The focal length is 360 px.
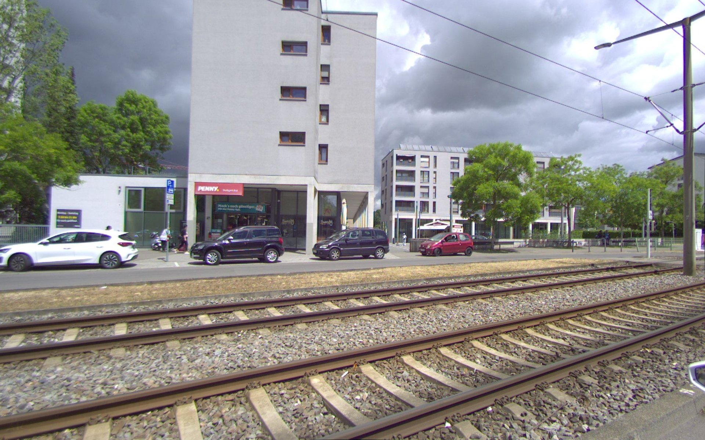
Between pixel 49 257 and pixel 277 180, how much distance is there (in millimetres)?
11889

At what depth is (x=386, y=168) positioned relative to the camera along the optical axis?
7196 cm

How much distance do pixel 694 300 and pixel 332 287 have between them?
8860 mm

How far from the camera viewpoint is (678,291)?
9.81 m

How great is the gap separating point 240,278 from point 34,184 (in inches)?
478

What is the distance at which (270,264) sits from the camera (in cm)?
1497

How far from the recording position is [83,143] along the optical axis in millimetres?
38863

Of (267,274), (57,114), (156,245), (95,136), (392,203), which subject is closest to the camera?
(267,274)

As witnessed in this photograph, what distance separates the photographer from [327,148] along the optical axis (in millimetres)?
25855

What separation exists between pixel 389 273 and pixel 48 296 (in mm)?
8421

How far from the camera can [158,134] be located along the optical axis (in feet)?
146

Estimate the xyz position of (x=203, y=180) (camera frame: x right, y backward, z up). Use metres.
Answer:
(-9.45, -22.48, 2.54)

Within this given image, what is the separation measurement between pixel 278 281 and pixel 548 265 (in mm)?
11143

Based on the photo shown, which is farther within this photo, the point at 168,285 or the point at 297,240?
the point at 297,240

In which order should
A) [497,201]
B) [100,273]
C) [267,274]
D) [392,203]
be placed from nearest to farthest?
[267,274], [100,273], [497,201], [392,203]

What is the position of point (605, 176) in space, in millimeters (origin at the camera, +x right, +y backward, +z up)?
(24343, -35196, 4320)

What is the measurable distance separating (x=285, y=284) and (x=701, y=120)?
16481 millimetres

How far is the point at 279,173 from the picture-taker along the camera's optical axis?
22613mm

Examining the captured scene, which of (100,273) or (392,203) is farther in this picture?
(392,203)

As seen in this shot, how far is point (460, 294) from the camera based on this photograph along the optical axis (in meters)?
8.54

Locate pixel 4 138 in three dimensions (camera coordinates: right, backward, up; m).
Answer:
(-12.15, -12.52, 2.80)

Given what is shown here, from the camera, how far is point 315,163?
83.5 feet

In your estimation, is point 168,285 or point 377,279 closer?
point 168,285
